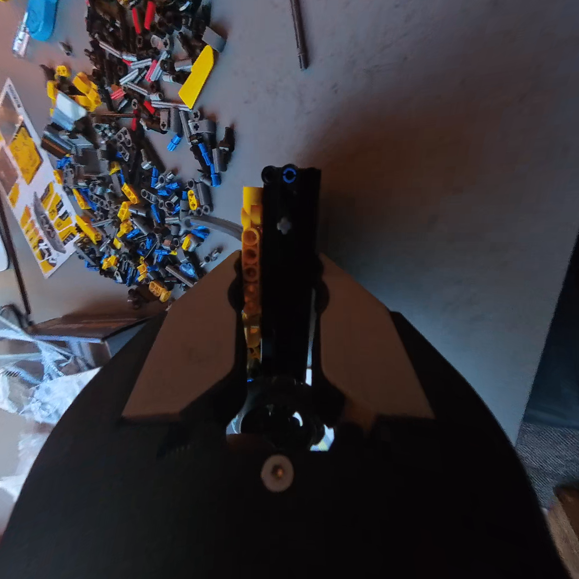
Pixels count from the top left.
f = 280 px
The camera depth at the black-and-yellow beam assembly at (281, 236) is 116 millimetres.
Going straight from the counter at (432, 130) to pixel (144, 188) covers 220 millimetres.
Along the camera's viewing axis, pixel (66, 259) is 327 millimetres out.
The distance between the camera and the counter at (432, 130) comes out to 143 millimetres.
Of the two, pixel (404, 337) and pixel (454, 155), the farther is pixel (454, 155).
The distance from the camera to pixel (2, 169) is 336 millimetres.
